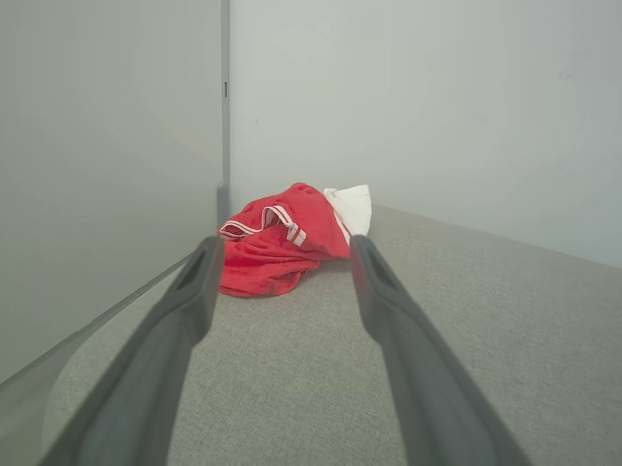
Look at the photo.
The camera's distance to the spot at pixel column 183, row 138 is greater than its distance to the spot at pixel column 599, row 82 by 22 cm.
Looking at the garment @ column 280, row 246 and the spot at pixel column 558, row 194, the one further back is the spot at pixel column 558, row 194.
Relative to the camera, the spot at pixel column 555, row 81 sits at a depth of 55 cm.
